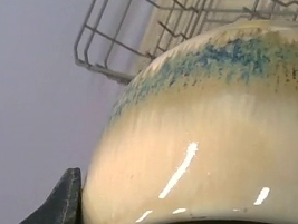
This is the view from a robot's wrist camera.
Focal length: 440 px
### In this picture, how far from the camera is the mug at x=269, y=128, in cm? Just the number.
8.4

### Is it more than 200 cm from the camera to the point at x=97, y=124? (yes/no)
No

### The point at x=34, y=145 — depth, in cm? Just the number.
71.0

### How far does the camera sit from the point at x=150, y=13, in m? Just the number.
0.776

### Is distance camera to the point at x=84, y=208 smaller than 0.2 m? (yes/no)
Yes

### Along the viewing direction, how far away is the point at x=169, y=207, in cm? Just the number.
8.4

